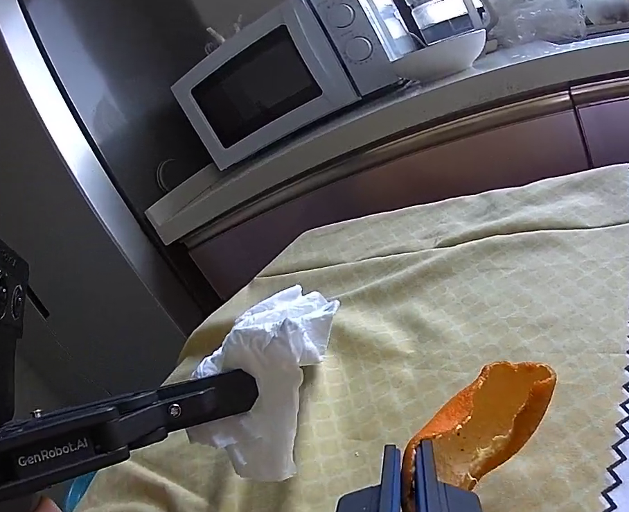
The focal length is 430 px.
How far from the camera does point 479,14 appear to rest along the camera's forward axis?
83.6 centimetres

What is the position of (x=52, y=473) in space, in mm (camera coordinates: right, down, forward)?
(-87, 60, 103)

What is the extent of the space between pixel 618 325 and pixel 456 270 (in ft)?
0.390

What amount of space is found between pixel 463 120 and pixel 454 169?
0.073 metres

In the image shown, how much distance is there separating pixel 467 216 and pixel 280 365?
0.217 metres

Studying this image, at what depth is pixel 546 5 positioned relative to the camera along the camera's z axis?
29.94 inches

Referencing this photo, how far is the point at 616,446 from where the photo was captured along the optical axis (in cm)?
11.0

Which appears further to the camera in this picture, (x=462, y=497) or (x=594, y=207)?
(x=594, y=207)

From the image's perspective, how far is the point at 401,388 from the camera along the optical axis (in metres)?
0.199

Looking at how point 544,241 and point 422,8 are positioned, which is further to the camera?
point 422,8

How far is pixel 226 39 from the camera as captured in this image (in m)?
0.993

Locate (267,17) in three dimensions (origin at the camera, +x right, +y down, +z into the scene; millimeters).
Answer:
(-111, -457, 721)

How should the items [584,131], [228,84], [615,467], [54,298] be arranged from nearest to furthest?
[615,467] → [584,131] → [228,84] → [54,298]

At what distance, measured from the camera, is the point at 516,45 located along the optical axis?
2.459 feet

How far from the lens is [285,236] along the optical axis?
72.7 cm

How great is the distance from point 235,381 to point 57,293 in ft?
3.239

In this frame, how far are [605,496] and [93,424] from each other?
170 mm

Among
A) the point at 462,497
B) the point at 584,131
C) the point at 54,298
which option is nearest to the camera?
the point at 462,497

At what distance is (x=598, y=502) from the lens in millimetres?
97

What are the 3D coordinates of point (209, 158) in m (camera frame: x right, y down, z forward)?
(-0.266, -0.249, 1.030)

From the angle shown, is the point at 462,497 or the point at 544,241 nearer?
the point at 462,497

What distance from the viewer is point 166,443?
27.2 centimetres

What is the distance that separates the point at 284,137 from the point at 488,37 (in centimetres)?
50.8
